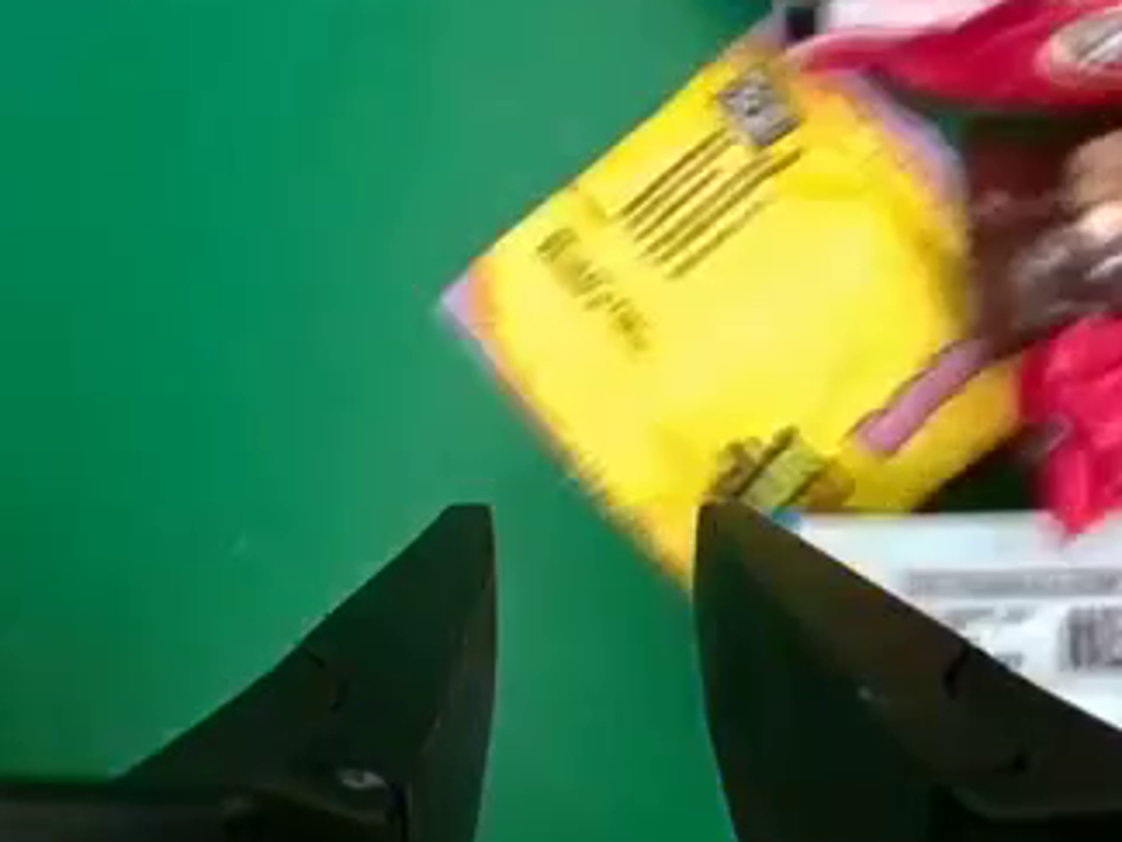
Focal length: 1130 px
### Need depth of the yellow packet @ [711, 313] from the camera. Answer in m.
~0.177 m.

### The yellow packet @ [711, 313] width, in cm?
~7.6 cm.

